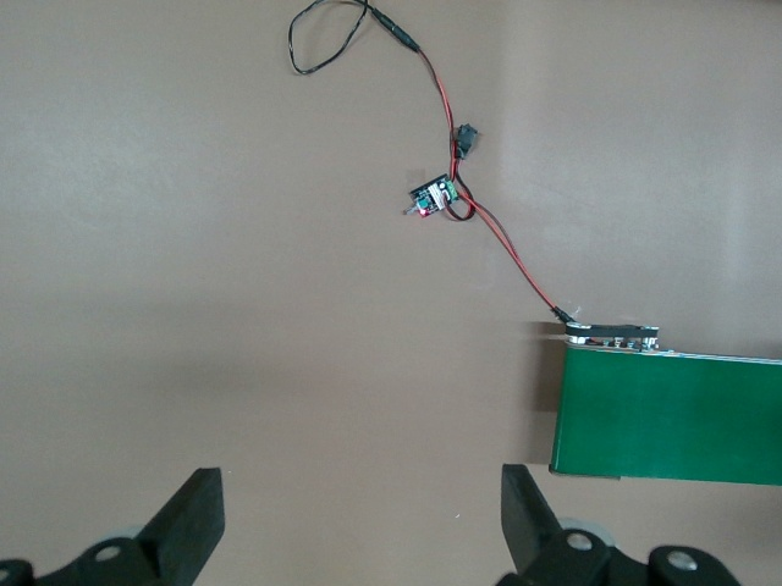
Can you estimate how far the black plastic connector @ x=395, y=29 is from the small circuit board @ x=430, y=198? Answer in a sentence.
They're about 19.7 cm apart.

